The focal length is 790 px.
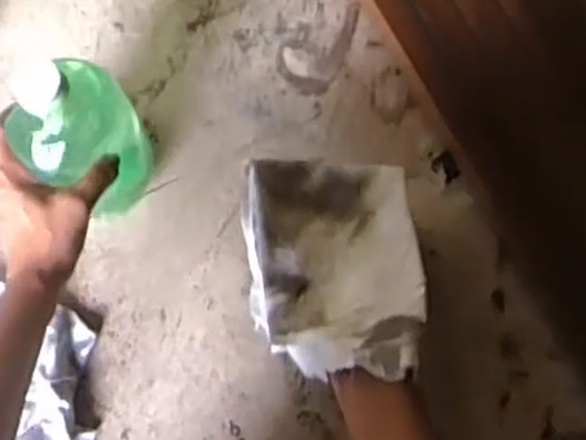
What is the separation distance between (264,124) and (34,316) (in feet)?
0.894

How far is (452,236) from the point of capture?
0.674 metres

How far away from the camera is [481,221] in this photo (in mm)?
673

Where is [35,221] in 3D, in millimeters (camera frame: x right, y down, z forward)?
(-174, 1, 532)

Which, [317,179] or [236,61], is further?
[236,61]

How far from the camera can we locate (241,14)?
72.0 cm

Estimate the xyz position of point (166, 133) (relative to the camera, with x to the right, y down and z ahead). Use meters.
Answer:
(-0.111, -0.075, 0.690)

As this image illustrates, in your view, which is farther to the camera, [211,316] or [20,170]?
[211,316]

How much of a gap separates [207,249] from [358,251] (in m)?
0.146

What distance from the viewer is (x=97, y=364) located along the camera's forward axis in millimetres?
645

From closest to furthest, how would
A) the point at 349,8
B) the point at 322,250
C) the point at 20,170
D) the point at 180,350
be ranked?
1. the point at 20,170
2. the point at 322,250
3. the point at 180,350
4. the point at 349,8

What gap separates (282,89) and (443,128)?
143 mm

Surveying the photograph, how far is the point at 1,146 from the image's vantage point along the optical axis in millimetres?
536

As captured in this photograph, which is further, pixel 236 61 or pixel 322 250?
pixel 236 61

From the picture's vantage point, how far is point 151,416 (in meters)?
0.637

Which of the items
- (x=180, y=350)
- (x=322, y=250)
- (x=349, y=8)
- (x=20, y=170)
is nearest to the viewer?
(x=20, y=170)

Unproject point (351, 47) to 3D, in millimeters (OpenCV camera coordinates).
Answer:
(52, -155, 717)

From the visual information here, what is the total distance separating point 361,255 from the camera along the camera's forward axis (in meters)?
0.588

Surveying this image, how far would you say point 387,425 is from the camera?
0.542 m

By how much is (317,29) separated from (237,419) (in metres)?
0.349

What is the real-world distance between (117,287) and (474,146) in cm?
32.4

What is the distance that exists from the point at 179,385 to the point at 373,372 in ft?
0.590

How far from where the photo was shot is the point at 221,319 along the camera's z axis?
2.168 feet
